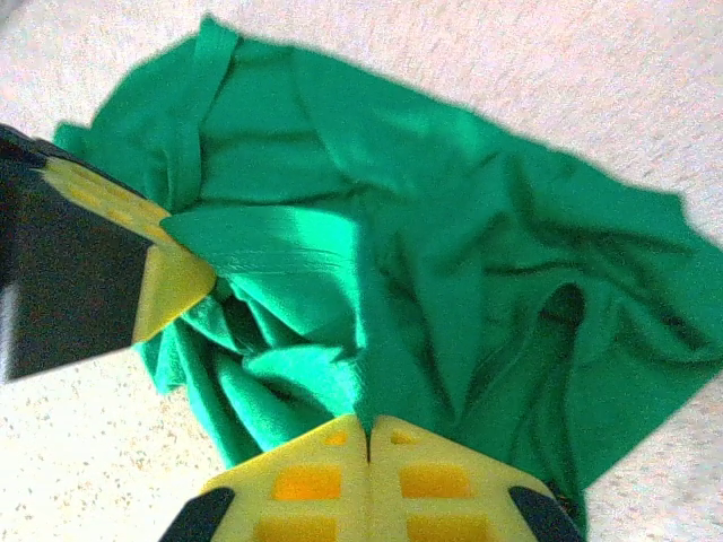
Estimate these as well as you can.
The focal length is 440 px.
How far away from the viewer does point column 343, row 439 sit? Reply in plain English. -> It's about 0.080 metres away.
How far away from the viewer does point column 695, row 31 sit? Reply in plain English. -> It's about 0.342 metres away.
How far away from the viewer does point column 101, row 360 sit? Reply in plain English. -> It's about 0.308 metres away.
